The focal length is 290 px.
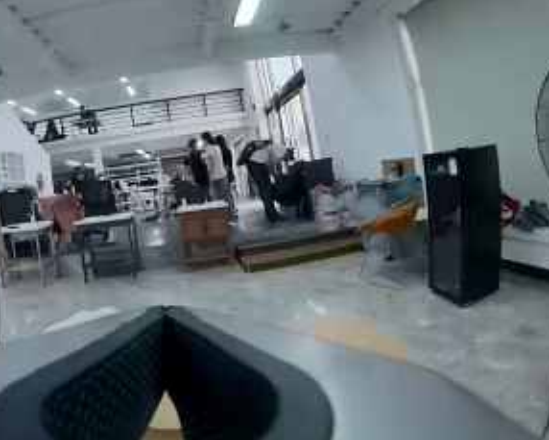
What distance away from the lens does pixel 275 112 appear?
620.6cm

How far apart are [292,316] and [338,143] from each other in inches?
134.88

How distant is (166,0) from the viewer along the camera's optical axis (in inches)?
88.92

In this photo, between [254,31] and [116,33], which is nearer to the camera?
[116,33]

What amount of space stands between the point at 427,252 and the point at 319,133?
3066mm

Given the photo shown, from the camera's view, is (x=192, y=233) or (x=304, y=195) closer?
(x=192, y=233)

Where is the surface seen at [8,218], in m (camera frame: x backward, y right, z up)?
(-3.142, -3.916, -0.143)

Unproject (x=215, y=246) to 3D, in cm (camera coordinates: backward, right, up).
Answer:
(-395.5, -77.7, -37.9)

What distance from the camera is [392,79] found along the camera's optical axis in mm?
3454

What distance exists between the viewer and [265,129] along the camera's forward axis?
624.3 centimetres

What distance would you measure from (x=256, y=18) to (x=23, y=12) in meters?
2.72

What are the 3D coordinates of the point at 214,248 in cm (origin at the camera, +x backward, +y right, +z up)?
(-392.7, -79.8, -40.4)

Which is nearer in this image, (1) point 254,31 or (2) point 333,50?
(1) point 254,31

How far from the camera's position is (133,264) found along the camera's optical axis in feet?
11.43

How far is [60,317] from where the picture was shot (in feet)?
7.30

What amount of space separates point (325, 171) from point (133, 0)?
3654 mm

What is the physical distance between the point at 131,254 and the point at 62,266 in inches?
46.01

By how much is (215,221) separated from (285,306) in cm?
148.4

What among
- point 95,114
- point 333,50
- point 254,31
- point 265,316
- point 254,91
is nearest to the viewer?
point 265,316

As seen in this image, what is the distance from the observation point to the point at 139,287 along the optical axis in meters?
3.11

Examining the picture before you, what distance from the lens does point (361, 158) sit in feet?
14.77

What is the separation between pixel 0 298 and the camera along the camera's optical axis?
8.016 feet

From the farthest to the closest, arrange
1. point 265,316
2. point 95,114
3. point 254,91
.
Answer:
point 254,91
point 95,114
point 265,316
